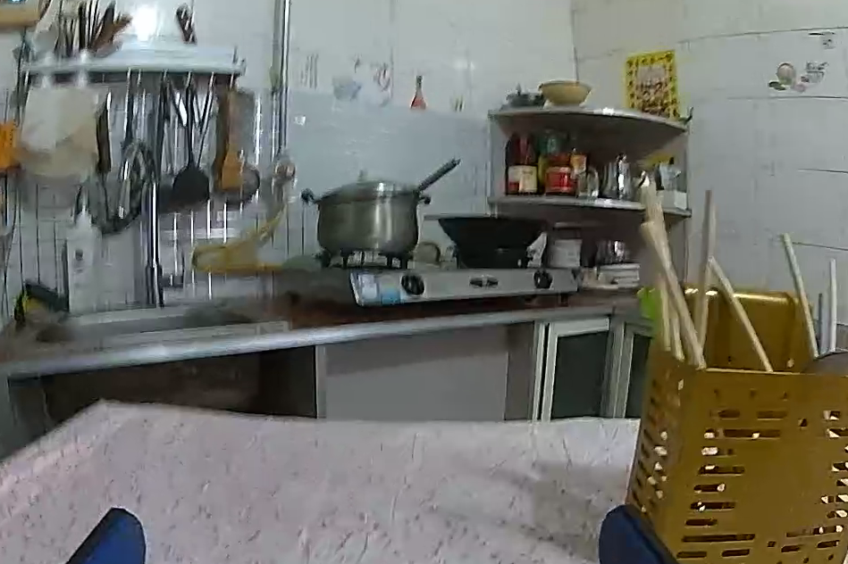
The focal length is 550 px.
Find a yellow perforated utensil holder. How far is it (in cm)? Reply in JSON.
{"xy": [753, 468], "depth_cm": 23.7}
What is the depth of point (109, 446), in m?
0.431
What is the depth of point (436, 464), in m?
0.427
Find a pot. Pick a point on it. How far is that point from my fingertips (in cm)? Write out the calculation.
Where the fingertips would meet: pixel (367, 503), depth ≈ 13.1 cm
Pot: pixel (366, 215), depth ≈ 123.0 cm
Ahead = object depth − fingertip depth = 123.0 − 13.1 = 109.9 cm
Right of the fingertips ≈ -0.3 cm
Down from the fingertips ≈ -36.4 cm
Straight-line distance = √(ahead² + right² + down²) = √(109.9² + (-0.3)² + (-36.4)²) = 115.8 cm
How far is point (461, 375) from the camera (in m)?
1.279
